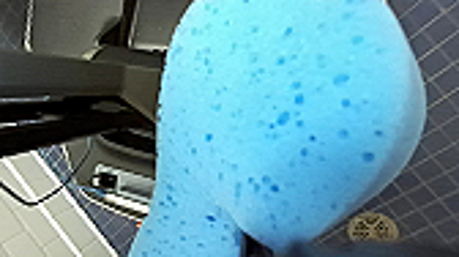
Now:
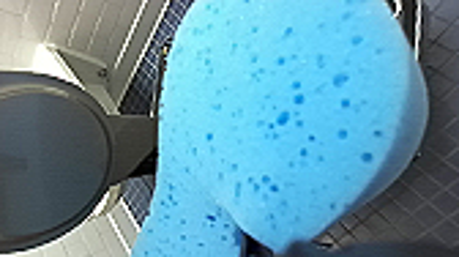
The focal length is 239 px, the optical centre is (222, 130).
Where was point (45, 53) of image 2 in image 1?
out of view
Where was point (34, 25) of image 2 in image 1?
out of view
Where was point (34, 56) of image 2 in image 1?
out of view
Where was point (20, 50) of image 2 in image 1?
out of view
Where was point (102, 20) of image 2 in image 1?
out of view
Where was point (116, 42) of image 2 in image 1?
out of view
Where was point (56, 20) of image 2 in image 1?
out of view
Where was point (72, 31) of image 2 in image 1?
out of view
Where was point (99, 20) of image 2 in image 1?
out of view
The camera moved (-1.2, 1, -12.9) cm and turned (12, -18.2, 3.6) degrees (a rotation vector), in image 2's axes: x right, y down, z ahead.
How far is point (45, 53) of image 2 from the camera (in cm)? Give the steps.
In image 1: out of view, so can't triangulate
Depth by eye ≈ 99.6 cm
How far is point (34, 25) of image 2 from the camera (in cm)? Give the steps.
In image 1: out of view, so can't triangulate
Depth by eye ≈ 94.7 cm
